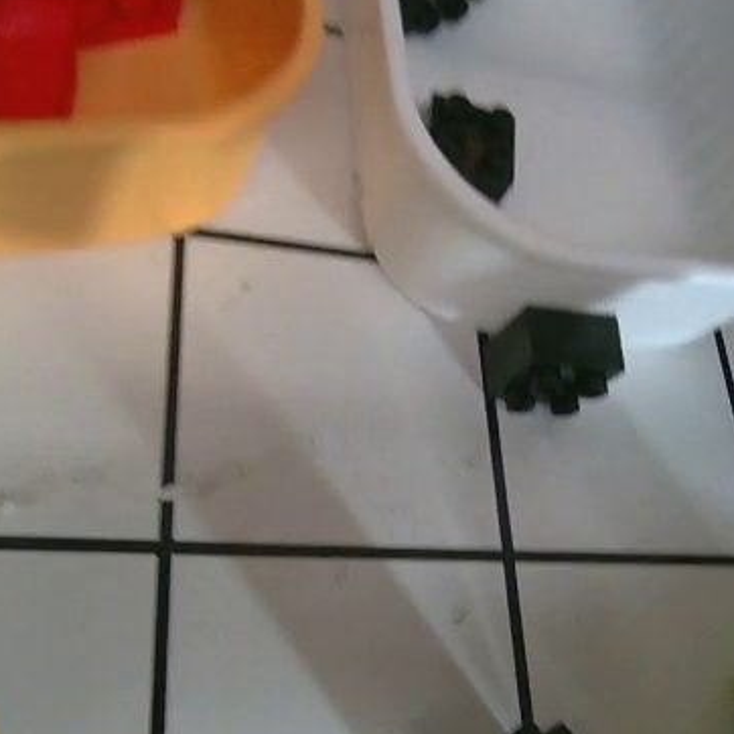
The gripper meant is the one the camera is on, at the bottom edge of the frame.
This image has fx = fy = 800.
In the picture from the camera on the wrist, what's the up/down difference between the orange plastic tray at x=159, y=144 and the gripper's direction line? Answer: up 5.0 centimetres
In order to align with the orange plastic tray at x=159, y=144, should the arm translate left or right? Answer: left
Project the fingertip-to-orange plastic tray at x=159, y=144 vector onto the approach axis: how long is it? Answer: 12.4 centimetres
